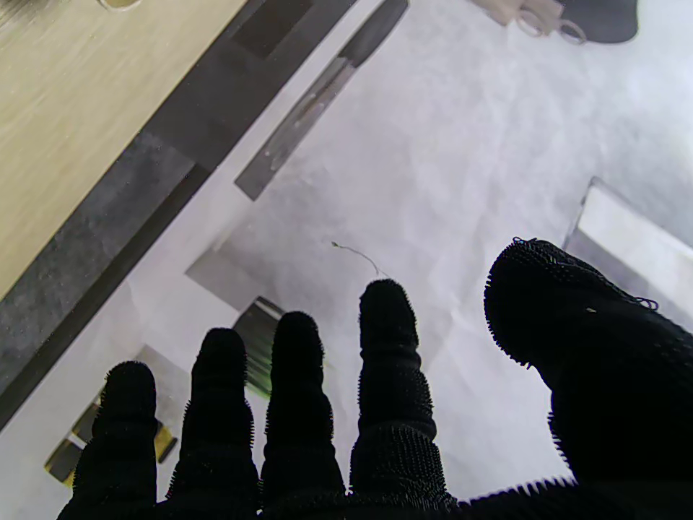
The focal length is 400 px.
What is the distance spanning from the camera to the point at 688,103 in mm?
676

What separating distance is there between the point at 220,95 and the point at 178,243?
195mm

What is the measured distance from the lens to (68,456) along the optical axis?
1.170 feet

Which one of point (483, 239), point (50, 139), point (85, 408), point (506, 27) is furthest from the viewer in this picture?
point (506, 27)

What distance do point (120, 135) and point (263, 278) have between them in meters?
0.22

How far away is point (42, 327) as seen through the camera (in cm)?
37.8

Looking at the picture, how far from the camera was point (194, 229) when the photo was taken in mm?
438

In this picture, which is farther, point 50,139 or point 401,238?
point 401,238

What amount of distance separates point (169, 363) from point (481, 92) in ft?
1.79

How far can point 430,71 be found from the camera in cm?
57.2

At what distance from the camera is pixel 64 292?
0.39 metres

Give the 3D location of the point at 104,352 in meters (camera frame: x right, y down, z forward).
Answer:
(-0.252, 0.096, 0.387)

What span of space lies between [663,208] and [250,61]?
60.2 cm

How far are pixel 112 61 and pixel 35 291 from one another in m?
0.25

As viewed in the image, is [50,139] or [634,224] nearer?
[50,139]

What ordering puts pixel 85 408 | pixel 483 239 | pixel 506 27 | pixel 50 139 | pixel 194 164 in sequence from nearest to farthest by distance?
pixel 50 139, pixel 85 408, pixel 194 164, pixel 483 239, pixel 506 27

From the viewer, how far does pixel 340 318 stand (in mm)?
459

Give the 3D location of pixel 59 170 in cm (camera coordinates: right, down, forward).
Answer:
(-26.1, -8.1, 33.6)

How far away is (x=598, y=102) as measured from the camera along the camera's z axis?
24.81 inches

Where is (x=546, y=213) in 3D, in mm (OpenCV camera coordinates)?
(261, -61, 547)

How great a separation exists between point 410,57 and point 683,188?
0.44 meters

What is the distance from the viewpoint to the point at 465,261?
1.657ft
